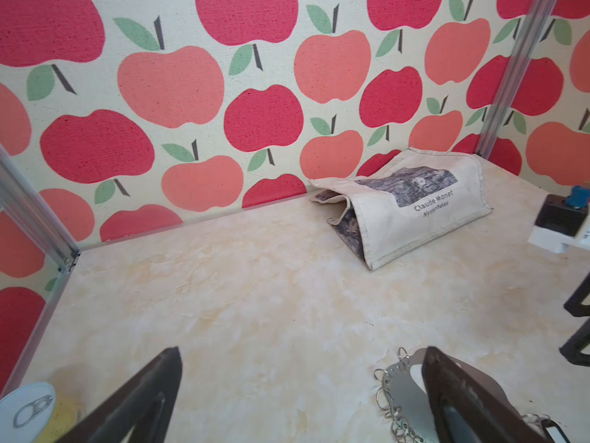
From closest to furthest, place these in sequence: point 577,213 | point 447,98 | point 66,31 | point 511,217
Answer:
point 577,213, point 66,31, point 511,217, point 447,98

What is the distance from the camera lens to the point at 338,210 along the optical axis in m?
0.604

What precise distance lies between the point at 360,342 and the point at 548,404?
234 mm

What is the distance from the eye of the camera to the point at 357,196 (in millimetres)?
475

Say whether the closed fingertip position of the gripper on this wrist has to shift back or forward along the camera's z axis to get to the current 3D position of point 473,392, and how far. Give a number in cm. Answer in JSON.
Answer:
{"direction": "back", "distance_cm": 2.6}

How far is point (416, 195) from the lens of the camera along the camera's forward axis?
507 millimetres

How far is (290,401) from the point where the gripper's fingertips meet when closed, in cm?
29.1

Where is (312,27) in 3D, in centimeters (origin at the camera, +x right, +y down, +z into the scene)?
(3.7, -36.8, 49.7)

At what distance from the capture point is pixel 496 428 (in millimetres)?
60

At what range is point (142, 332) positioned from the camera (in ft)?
1.363

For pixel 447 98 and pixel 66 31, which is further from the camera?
pixel 447 98

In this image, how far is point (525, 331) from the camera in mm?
372

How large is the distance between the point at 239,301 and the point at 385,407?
0.871ft

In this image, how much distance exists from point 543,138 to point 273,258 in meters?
0.783

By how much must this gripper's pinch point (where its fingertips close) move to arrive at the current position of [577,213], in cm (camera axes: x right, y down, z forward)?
(27.0, -5.7, 13.6)

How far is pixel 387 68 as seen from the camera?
0.587m

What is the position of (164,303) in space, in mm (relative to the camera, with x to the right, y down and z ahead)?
(-234, 137, 453)

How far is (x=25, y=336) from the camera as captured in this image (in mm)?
453

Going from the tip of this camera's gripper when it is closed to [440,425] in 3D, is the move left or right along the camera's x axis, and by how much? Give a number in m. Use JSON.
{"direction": "right", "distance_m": 0.048}

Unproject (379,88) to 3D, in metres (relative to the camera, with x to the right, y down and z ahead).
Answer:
(0.213, -0.311, 0.609)

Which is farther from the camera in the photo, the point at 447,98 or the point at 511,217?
the point at 447,98

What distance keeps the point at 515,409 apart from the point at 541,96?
0.730 metres

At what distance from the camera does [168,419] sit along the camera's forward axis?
0.089m

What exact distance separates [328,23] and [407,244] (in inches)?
17.77

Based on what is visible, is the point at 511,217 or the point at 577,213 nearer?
the point at 577,213

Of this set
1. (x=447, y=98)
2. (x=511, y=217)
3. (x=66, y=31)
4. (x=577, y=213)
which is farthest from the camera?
(x=447, y=98)

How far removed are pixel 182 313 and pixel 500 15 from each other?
0.955 meters
